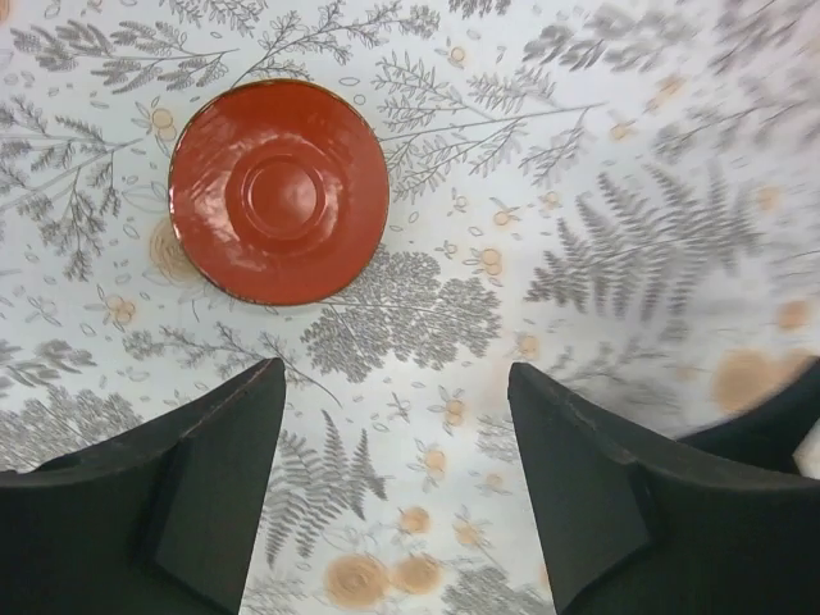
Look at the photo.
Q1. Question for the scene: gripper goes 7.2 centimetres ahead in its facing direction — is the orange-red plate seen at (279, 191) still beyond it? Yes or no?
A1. yes

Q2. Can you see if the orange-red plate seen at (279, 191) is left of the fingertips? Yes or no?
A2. yes

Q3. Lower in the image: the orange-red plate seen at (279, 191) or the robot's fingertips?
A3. the robot's fingertips

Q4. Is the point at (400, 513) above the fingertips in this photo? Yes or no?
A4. no

